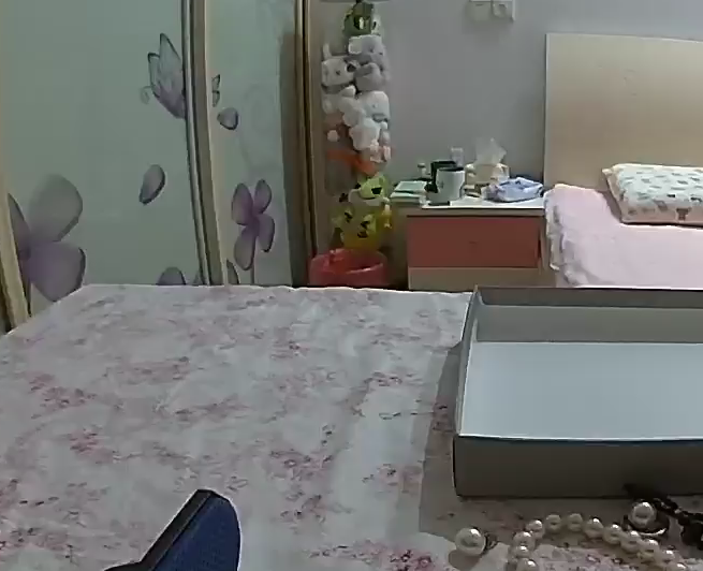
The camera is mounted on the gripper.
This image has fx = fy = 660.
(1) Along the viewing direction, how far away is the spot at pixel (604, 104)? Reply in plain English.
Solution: Approximately 2.11 meters.
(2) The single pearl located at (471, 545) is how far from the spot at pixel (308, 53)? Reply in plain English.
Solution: Estimated: 2.25 meters.
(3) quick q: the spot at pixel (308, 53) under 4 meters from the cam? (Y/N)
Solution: Y.
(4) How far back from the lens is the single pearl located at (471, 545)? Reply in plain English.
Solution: I'd estimate 0.26 meters.
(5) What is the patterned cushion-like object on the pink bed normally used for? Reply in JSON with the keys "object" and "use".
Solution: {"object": "pillow", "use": "resting the head on while sleeping"}
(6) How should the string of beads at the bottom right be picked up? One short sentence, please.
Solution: Lift it gently without tugging, so the string doesn't snap or tangle with the things beside it.
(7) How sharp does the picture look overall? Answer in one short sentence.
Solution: The picture is rather soft and a bit grainy, with little fine detail in the background.
